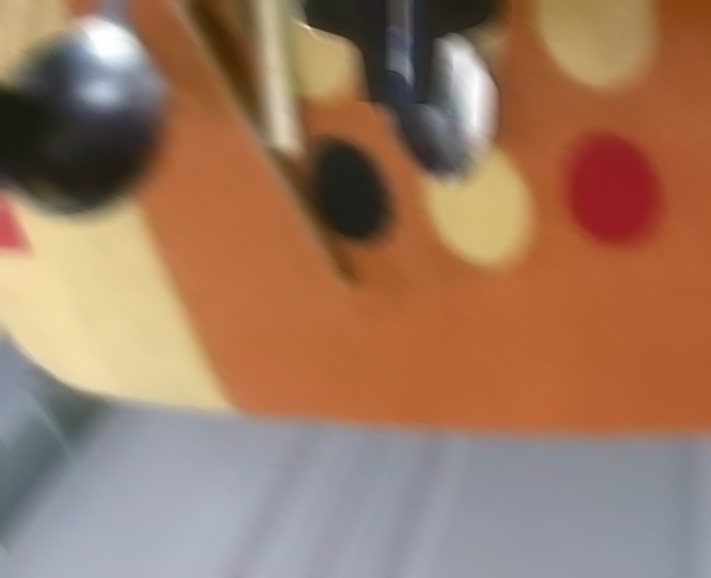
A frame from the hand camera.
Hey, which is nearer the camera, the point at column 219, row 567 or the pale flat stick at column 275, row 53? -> pale flat stick at column 275, row 53
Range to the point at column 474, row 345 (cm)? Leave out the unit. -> 22.6
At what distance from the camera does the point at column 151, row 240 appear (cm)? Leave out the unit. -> 25.2
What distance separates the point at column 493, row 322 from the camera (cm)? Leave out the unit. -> 21.8
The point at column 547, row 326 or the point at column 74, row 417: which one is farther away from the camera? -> point at column 74, row 417
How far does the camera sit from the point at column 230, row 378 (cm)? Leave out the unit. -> 28.5
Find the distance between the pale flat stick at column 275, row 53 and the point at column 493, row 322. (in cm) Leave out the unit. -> 11.3
